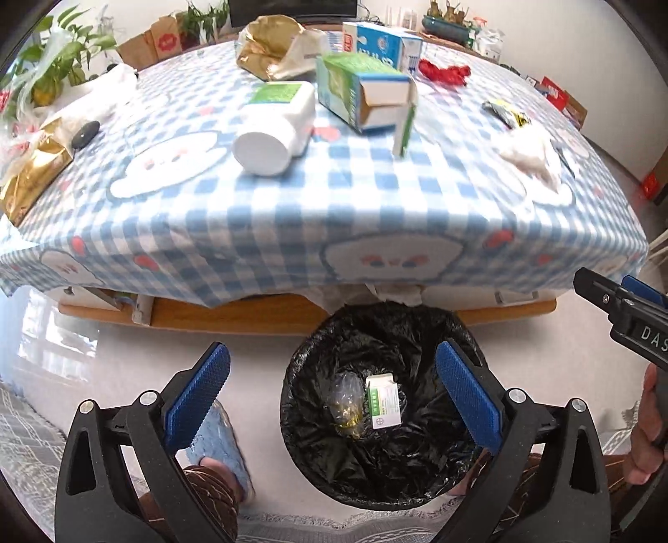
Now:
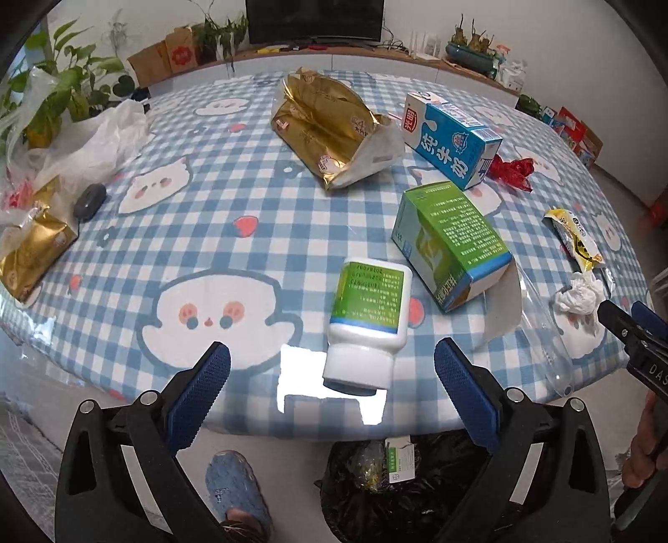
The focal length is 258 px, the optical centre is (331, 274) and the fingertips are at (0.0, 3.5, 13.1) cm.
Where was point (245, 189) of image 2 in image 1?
[209, 95]
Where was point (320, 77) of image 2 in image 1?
[270, 17]
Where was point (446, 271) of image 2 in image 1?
[347, 89]
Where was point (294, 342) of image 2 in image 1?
[223, 160]
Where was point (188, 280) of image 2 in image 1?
[154, 146]
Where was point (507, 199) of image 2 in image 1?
[442, 91]
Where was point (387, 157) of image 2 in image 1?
[316, 54]
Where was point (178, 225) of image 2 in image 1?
[155, 123]
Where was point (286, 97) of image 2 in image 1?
[247, 40]
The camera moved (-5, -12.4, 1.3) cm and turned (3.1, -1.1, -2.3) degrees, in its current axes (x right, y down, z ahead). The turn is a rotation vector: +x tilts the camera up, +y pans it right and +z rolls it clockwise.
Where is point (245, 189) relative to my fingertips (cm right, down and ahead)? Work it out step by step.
Same point in image 1: (209, 95)
Lens distortion: too large to triangulate
Depth by eye ~ 22.6 cm
Right of the camera ~ -8.2 cm
Down from the camera ~ -8.1 cm
Offset = (right, down, depth) - fingertips = (-8.2, -8.1, 22.6) - (0.0, 3.5, 13.1) = (-8.2, -11.6, 9.5) cm
Between the fingers? no
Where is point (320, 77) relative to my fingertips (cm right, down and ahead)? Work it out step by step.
Same point in image 1: (270, 17)
Lens distortion: too large to triangulate
Depth by eye ~ 19.6 cm
Right of the camera ~ -1.1 cm
Down from the camera ~ -19.2 cm
Offset = (right, down, depth) - fingertips = (-1.1, -19.2, 19.6) - (0.0, 3.5, 13.1) = (-1.1, -22.7, 6.5) cm
Between the fingers? no
